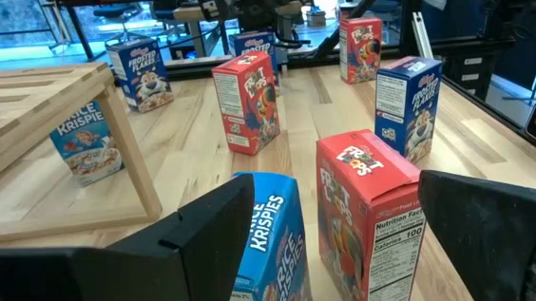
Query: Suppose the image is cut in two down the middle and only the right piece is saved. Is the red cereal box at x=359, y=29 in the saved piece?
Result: Yes
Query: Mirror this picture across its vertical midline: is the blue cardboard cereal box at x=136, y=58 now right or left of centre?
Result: Right
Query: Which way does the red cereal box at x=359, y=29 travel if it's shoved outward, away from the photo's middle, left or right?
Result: Right
